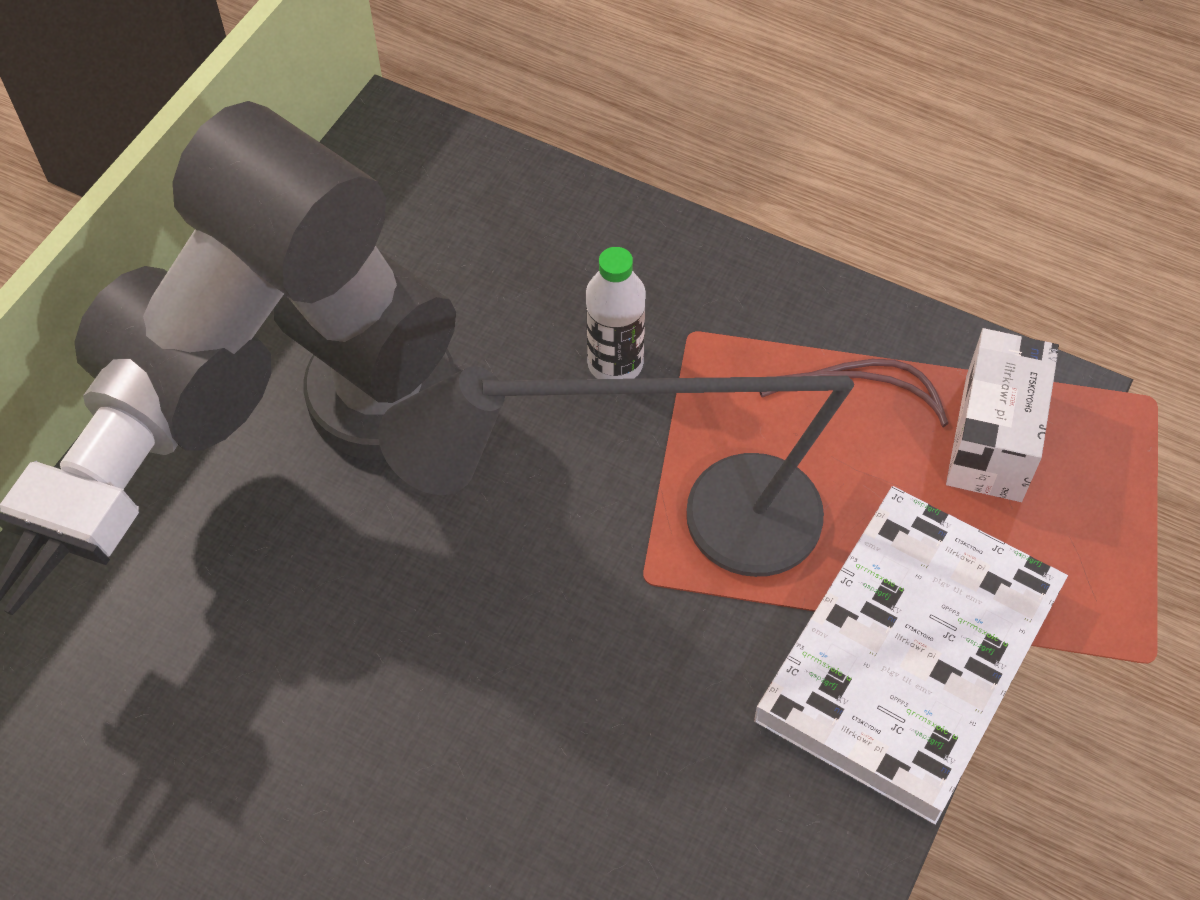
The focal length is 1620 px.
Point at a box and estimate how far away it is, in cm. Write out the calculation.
Position in the image: (1003, 415)
Edges: (989, 494), (1019, 336)
Size in pixels = sqrt((1019 - 989)**2 + (494 - 336)**2) = 161 px
Actual size ~ 14.7 cm
Distance = focal length * actual size / size in pixels = 1620 * 14.7 / 161 = 147.9 cm
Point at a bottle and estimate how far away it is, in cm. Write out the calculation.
Position in the image: (615, 317)
Edges: (586, 313), (644, 313)
Size in pixels = 644 - 586 = 58 px
Actual size ~ 5.3 cm
Distance = focal length * actual size / size in pixels = 1620 * 5.3 / 58 = 148.0 cm
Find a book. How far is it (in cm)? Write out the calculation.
Position in the image: (910, 653)
Edges: (820, 603), (1001, 699)
Size in pixels = sqrt((1001 - 820)**2 + (699 - 603)**2) = 205 px
Actual size ~ 17.0 cm
Distance = focal length * actual size / size in pixels = 1620 * 17.0 / 205 = 134.3 cm
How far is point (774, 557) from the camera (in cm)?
143.4
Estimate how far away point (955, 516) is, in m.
1.475
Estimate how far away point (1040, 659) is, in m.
2.206
